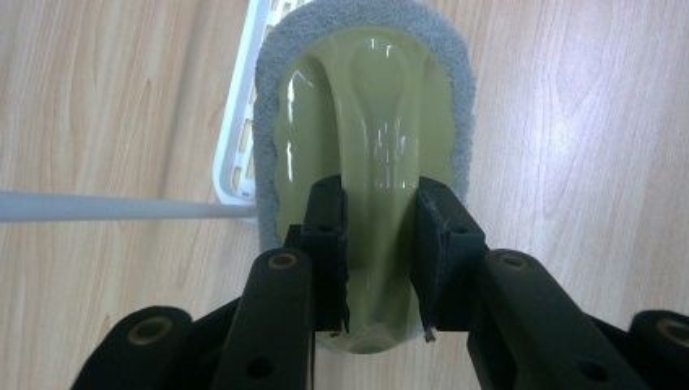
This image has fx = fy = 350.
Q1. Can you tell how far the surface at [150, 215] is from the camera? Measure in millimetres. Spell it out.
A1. one hundred twenty-four millimetres

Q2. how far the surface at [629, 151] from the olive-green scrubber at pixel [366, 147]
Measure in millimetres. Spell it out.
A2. one hundred eighty-seven millimetres

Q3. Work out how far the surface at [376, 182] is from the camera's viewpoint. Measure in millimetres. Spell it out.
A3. ninety-five millimetres

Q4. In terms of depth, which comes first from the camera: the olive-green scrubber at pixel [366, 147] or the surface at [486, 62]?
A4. the olive-green scrubber at pixel [366, 147]

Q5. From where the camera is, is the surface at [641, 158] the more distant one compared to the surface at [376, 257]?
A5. yes

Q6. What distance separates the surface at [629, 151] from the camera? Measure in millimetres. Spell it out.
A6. one hundred ninety-eight millimetres

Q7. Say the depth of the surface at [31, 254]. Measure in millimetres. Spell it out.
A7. two hundred seventy-three millimetres

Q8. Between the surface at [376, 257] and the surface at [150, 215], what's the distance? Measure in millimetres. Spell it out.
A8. eighty-two millimetres

